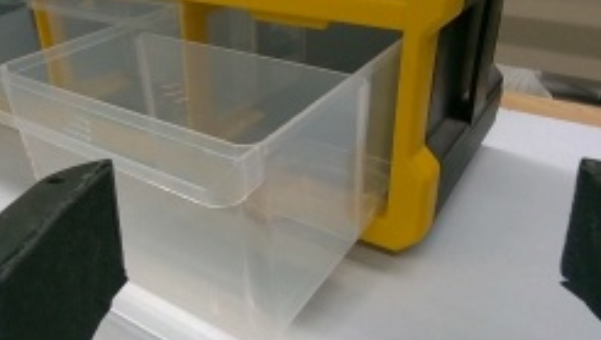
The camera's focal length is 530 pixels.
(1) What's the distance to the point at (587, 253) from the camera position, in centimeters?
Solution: 9.3 cm.
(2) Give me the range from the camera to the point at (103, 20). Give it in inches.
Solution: 11.1 in.
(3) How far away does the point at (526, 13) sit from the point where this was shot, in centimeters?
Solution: 136.8 cm.
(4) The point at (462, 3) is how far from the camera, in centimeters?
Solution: 19.6 cm.
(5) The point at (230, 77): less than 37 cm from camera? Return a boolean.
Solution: True
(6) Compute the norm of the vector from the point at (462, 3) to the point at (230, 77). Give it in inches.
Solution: 3.7 in.
